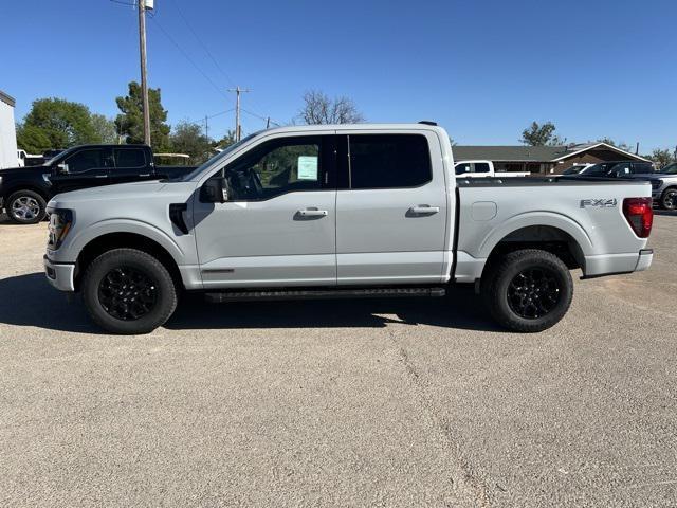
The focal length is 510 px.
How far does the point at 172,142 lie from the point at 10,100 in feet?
141

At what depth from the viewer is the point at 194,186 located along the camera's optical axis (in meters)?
4.56

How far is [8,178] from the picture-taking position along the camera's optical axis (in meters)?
12.1

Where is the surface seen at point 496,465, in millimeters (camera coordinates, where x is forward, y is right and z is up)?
(2811, 880, -1174)

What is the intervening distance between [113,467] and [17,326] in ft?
10.0

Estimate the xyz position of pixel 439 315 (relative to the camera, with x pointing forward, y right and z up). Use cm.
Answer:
(546, 109, -67)

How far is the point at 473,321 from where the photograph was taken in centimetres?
528

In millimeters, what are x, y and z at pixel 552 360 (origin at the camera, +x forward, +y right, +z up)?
(4262, 1807, -897)

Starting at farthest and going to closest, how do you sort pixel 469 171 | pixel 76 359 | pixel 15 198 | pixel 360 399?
1. pixel 469 171
2. pixel 15 198
3. pixel 76 359
4. pixel 360 399

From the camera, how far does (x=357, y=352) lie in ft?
14.4

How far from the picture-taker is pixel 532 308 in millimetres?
4887

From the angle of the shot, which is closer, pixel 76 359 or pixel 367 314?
pixel 76 359

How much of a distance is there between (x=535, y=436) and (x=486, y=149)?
56605 millimetres

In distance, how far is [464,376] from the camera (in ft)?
13.0

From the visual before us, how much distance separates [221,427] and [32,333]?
2767 millimetres

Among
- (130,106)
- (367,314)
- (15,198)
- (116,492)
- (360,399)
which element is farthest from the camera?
(130,106)

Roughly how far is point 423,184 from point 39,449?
352 cm

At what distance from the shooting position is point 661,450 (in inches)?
116

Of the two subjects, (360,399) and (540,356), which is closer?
(360,399)

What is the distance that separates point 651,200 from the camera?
4.86 m

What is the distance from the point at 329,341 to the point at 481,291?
62.3 inches

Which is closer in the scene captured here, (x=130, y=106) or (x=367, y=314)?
(x=367, y=314)

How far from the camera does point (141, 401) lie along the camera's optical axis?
11.6 feet
